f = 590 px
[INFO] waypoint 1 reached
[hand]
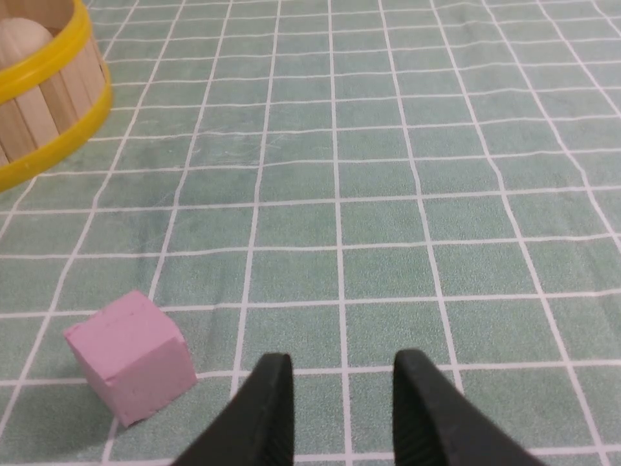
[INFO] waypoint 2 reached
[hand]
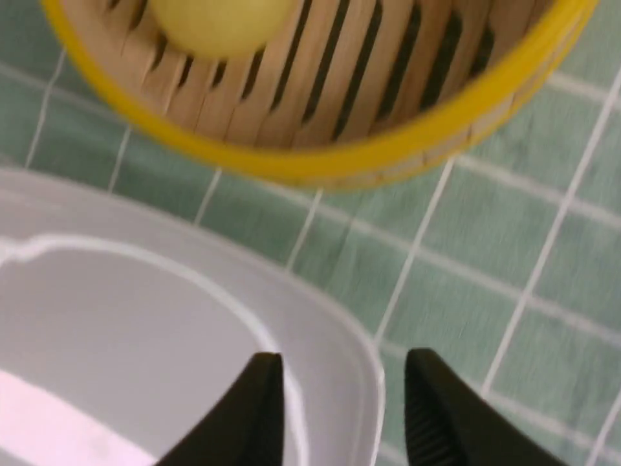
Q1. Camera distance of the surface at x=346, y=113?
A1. 246 millimeters

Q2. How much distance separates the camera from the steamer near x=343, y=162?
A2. 190 millimeters

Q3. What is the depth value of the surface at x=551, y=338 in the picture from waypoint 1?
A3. 274 millimeters

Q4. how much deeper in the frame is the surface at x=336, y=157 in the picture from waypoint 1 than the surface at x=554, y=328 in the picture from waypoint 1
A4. 116 millimeters

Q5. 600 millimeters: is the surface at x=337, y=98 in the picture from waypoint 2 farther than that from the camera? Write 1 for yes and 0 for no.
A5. 0

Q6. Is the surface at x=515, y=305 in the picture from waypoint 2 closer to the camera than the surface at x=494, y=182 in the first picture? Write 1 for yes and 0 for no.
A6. 1

